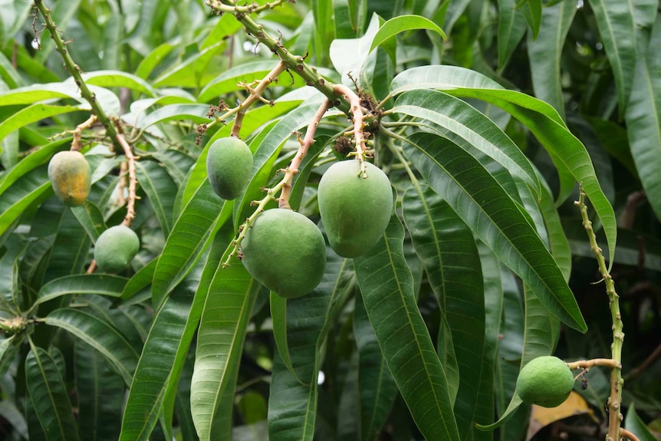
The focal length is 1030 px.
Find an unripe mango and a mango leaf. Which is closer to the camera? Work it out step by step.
Unripe mango: at (354, 206), depth ≈ 75.7 cm
Mango leaf: at (533, 120), depth ≈ 92.0 cm
Comparison: 75.7 < 92.0
Closer: unripe mango
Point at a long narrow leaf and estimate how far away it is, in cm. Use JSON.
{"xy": [494, 219], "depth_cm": 87.7}
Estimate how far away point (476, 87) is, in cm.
91.9
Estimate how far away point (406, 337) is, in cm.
89.4
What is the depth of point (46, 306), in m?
1.159
